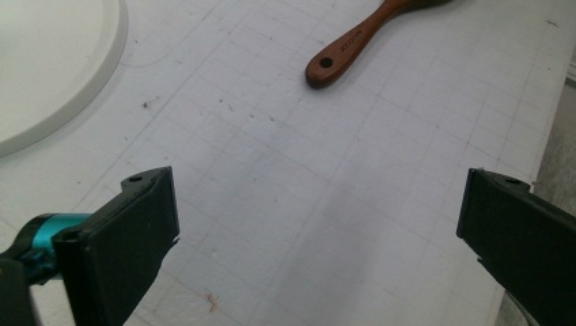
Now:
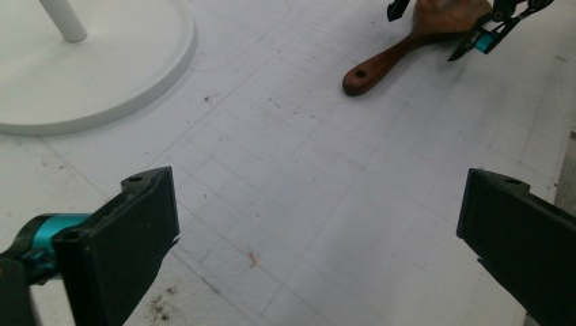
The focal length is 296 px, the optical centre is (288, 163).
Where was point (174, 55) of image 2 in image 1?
[98, 48]
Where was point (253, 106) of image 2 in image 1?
[202, 111]
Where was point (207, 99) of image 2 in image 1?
[146, 106]
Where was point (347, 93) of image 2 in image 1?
[311, 85]
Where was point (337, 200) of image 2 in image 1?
[302, 223]
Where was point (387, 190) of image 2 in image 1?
[357, 206]
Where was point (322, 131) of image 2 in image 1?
[283, 137]
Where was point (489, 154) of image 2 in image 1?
[467, 152]
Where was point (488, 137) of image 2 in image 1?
[467, 131]
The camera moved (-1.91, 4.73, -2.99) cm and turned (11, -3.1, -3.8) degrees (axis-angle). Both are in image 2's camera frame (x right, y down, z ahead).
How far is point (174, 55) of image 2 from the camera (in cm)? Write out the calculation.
Same point in image 1: (98, 48)
Lens distortion: small
Without the rotation = (98, 48) rotated by (-11, 3.1, 3.8) degrees = (135, 101)
Disparity in y = 101 - 55 = 46 px
Pixels from centre = 101 - 163 = -62 px
Depth = (focal length × move down - pixels from centre × move ahead) / disparity = (296 × 4.73 - (-62) × (-2.99)) / 46 = (1400.08 - 185.38) / 46 = 1214.7 / 46 = 26.4 cm
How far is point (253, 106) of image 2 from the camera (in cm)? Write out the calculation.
Same point in image 1: (202, 111)
Lens distortion: small
Without the rotation = (202, 111) rotated by (-11, 3.1, 3.8) degrees = (222, 164)
Disparity in y = 164 - 106 = 58 px
Pixels from centre = 164 - 163 = 1 px
Depth = (focal length × move down - pixels from centre × move ahead) / disparity = (296 × 4.73 - 1 × (-2.99)) / 58 = (1400.08 - (-2.99)) / 58 = 1403.07 / 58 = 24.2 cm
